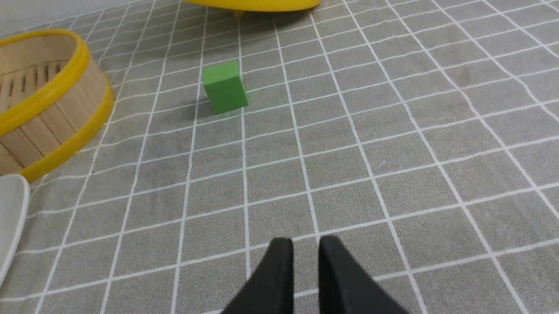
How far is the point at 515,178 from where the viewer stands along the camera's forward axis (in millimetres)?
271

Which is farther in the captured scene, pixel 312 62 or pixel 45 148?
pixel 312 62

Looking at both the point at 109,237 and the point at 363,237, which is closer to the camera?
the point at 363,237

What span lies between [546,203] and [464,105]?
0.373 feet

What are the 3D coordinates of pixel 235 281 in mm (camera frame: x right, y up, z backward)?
(-28, -77, -251)

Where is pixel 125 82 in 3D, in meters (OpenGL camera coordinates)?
(-0.185, 0.095, -0.480)

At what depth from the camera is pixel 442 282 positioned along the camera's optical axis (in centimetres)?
22.5

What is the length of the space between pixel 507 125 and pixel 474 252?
0.416 ft

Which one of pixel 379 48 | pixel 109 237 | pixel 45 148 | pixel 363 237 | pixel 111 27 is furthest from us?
pixel 111 27

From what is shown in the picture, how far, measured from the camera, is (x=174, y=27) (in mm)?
584

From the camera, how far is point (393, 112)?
0.35m

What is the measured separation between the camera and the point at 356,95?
0.38 meters

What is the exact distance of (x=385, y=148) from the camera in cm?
31.5

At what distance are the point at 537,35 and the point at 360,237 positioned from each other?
0.31 metres

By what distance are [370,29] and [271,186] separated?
26.7 cm

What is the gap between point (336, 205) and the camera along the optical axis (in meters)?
0.28

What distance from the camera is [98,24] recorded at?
0.65 metres
